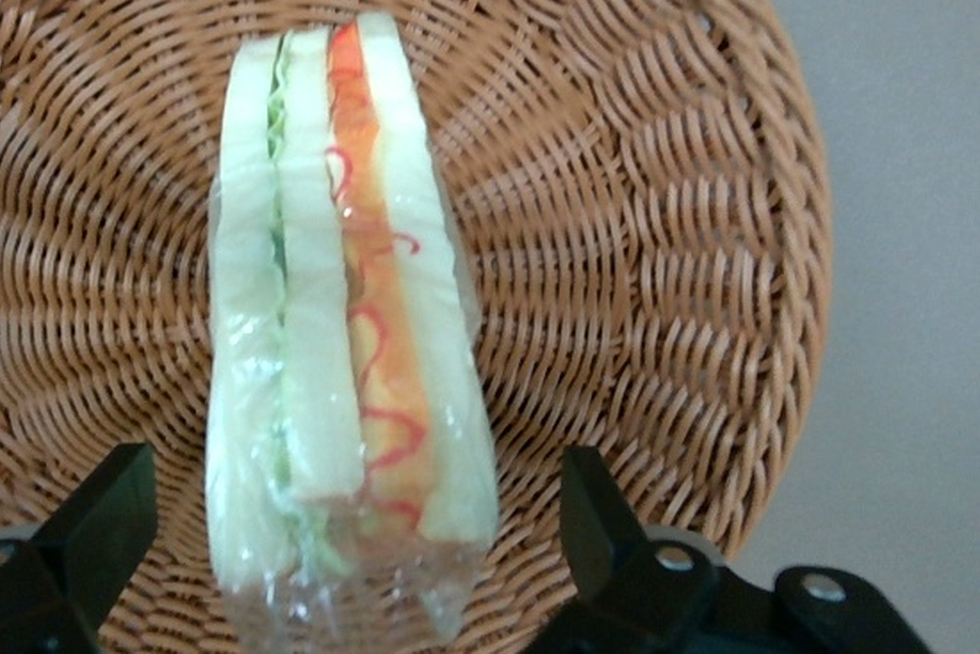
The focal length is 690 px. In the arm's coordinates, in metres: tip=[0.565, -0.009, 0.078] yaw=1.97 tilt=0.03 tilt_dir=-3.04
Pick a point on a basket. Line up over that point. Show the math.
Basket: pixel (640, 154)
Where the gripper would land: (363, 457)
Error right in the image ~ 0.083 m
Error up in the image ~ 0.069 m
Image right, in the arm's axes = (cos(yaw), sin(yaw)) = (cos(1.97), sin(1.97)) = (-0.389, 0.921)
Image up, in the arm's axes = (-sin(yaw), cos(yaw)) = (-0.921, -0.389)
Move = error right * image right + error up * image up = 0.083 * (-0.389, 0.921) + 0.069 * (-0.921, -0.389) = (-0.096, 0.050) m
Target = tip + move = (0.565, -0.009) + (-0.096, 0.050) = (0.469, 0.041) m
Distance to move = sqrt((-0.096)**2 + 0.050**2) = 0.108 m
Lined up already (within 0.02 m)? 0.108 >= 0.02, so no
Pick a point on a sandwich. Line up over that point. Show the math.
Sandwich: pixel (344, 332)
Where the gripper would land: (363, 457)
Error right in the image ~ -0.001 m
Error up in the image ~ 0.038 m
Image right, in the arm's axes = (cos(yaw), sin(yaw)) = (cos(1.97), sin(1.97)) = (-0.389, 0.921)
Image up, in the arm's axes = (-sin(yaw), cos(yaw)) = (-0.921, -0.389)
Move = error right * image right + error up * image up = -0.001 * (-0.389, 0.921) + 0.038 * (-0.921, -0.389) = (-0.035, -0.016) m
Target = tip + move = (0.565, -0.009) + (-0.035, -0.016) = (0.530, -0.025) m
Distance to move = sqrt((-0.035)**2 + (-0.016)**2) = 0.038 m
Lined up already (within 0.02 m)? 0.038 >= 0.02, so no
